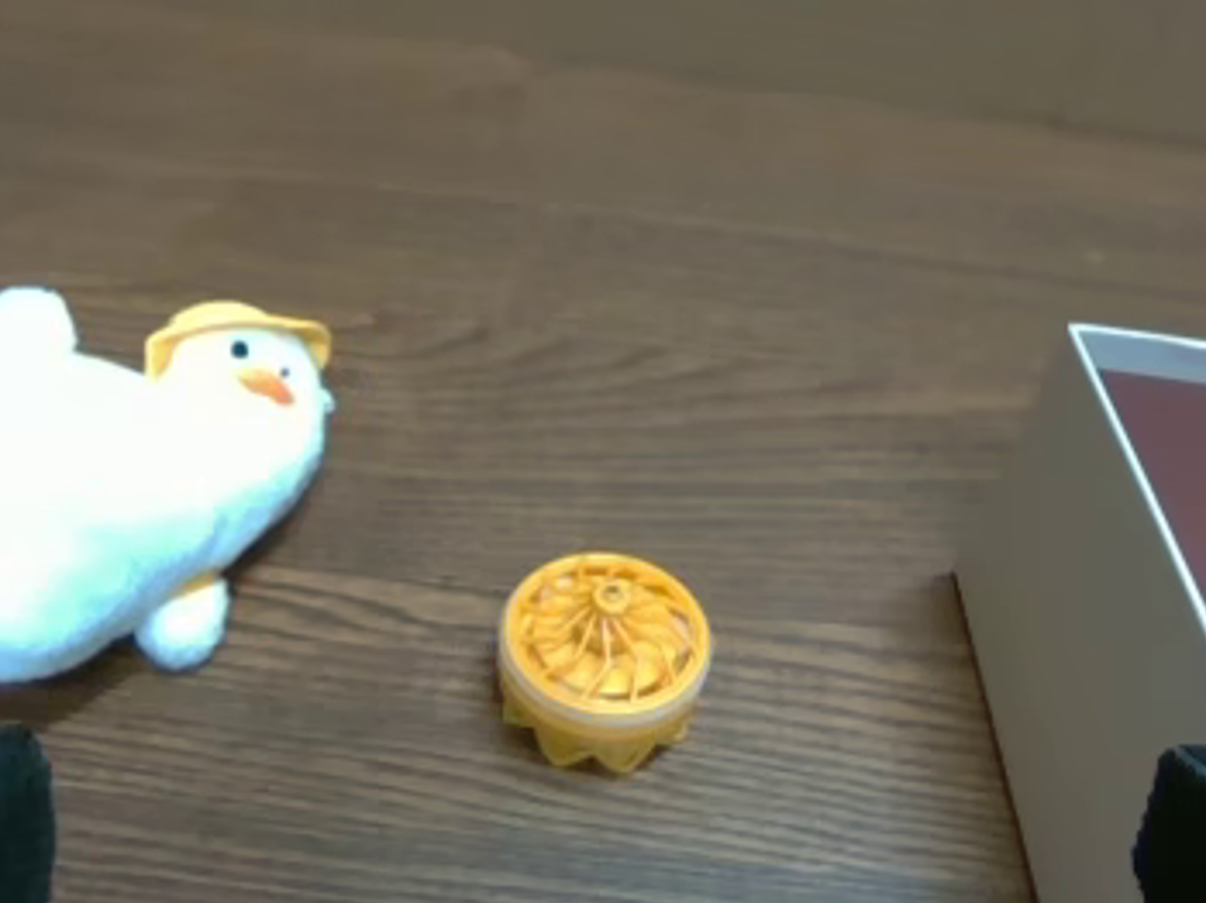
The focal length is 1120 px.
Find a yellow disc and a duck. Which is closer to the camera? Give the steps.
Yellow disc: pixel (601, 663), depth ≈ 26.6 cm
Duck: pixel (49, 508), depth ≈ 23.7 cm
Depths: 23.7 < 26.6
Answer: duck
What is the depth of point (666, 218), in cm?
48.0
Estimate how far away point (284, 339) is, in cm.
31.6
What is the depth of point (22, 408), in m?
0.24
